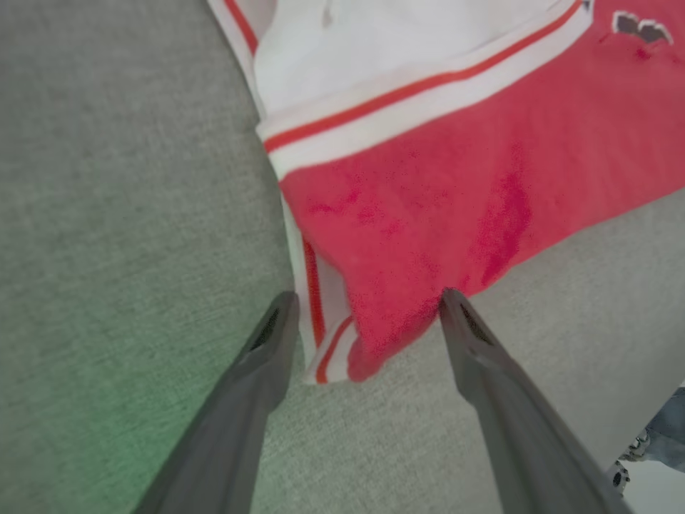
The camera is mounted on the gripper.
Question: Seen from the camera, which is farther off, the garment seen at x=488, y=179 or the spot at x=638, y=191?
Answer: the spot at x=638, y=191

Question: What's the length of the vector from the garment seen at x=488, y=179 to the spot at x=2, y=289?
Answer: 17.8cm

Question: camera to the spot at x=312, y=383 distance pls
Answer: 13.7cm

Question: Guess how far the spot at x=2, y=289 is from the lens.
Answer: 11.2cm

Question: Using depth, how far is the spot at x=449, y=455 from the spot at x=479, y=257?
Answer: 9.2cm

